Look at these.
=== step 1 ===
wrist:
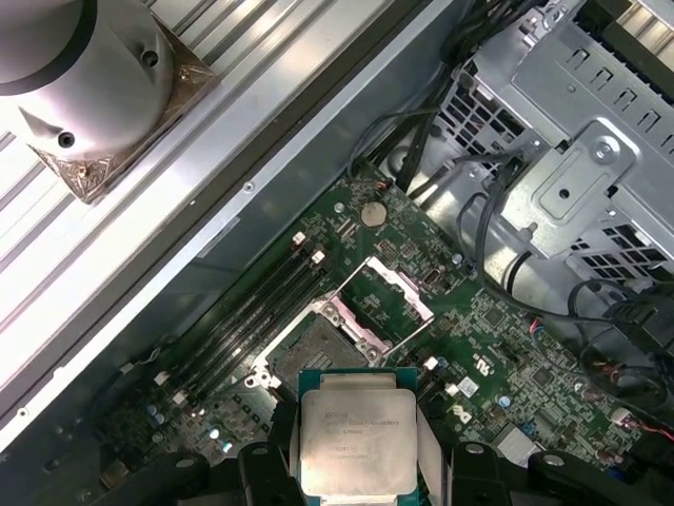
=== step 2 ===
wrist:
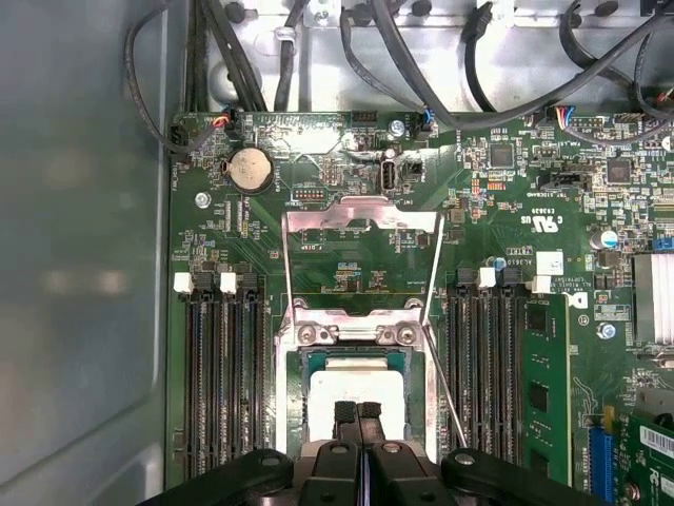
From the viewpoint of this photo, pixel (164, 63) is 200 mm away.
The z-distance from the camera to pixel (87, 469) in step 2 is 140 mm.
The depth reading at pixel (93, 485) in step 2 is 143 mm.
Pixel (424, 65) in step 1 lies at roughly 285 mm from the camera.
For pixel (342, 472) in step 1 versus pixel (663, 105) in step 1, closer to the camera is pixel (342, 472) in step 1.
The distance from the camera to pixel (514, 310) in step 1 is 324 mm.
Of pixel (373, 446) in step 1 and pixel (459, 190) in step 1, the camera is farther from pixel (459, 190) in step 1.
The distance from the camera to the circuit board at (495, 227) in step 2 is 203 mm.
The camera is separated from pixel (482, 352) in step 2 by 196 mm.
